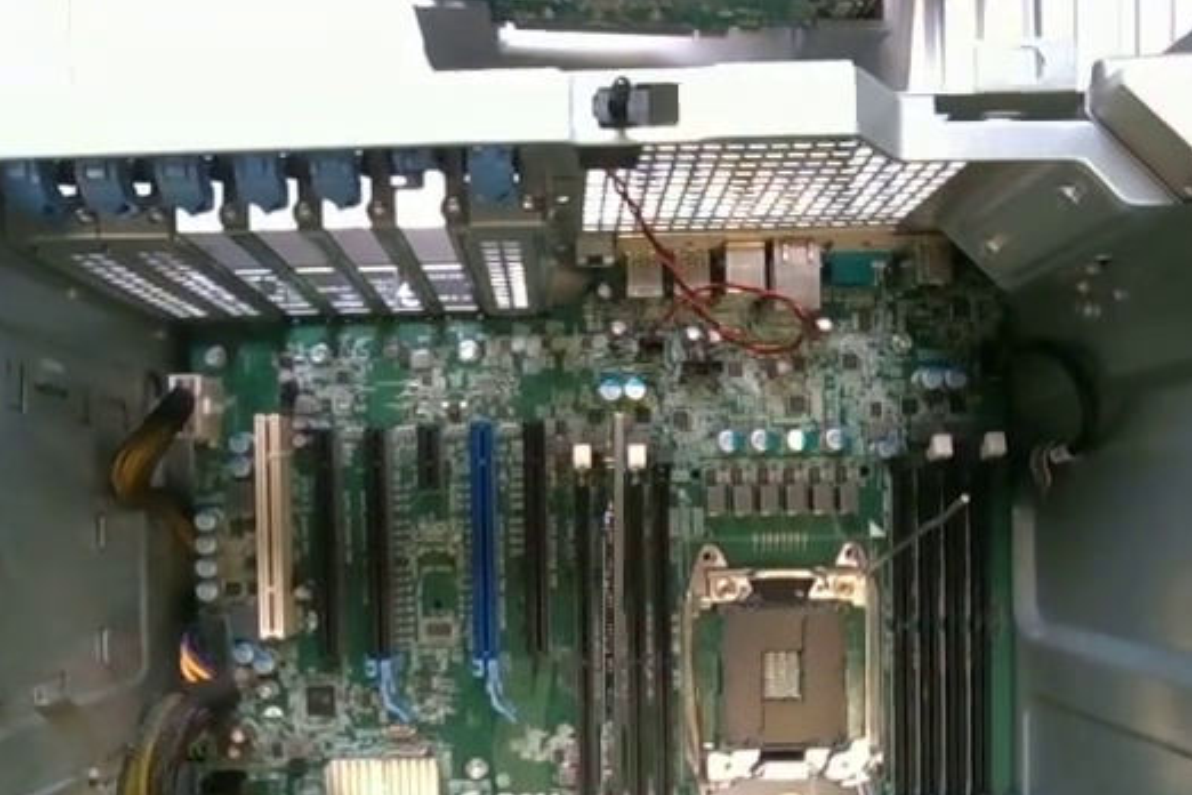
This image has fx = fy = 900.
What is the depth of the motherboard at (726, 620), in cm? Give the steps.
Physical size: about 30.8 cm
Endpoints: (226, 637), (1004, 611)
Apparent size = sqrt((1004 - 226)^2 + (637 - 611)^2) = 778 px
Depth = focal length * physical size / apparent size = 900 * 30.8 / 778 = 35.6 cm
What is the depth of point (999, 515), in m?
0.35
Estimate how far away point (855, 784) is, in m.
0.35
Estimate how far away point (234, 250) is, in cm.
26.6
